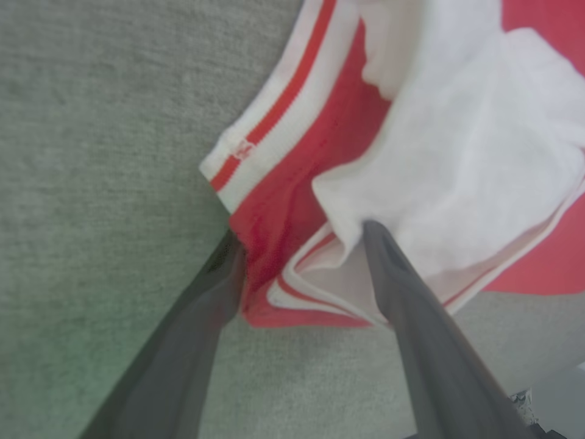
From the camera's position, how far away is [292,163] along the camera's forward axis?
90mm

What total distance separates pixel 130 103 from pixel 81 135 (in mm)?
14

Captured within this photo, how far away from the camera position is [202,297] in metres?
0.075

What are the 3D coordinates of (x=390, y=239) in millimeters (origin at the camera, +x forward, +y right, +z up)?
(89, 30, -6)

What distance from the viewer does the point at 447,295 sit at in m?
0.127

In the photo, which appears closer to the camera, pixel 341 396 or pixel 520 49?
pixel 520 49

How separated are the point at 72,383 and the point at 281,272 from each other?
0.230 feet

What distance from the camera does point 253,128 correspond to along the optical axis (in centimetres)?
8.5

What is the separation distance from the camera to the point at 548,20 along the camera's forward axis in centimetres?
10.3

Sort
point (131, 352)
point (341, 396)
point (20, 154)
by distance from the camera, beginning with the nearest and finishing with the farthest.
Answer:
1. point (20, 154)
2. point (131, 352)
3. point (341, 396)

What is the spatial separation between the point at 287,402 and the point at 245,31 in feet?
0.442

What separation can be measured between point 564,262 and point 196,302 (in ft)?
0.659

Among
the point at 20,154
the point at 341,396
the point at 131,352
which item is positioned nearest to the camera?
the point at 20,154

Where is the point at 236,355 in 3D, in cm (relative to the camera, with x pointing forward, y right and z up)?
(11.0, -2.0, -4.8)

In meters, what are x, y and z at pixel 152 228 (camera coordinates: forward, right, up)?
(0.086, -0.038, -0.002)

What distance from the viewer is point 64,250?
0.266 ft

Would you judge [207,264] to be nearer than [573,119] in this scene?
Yes

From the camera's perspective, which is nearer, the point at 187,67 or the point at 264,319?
the point at 187,67

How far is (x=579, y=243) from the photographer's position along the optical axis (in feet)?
0.511

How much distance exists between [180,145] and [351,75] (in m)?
0.054

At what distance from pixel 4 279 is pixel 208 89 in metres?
0.070

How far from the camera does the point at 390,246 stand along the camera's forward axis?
0.087 meters

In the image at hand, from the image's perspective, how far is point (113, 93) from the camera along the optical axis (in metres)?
0.074
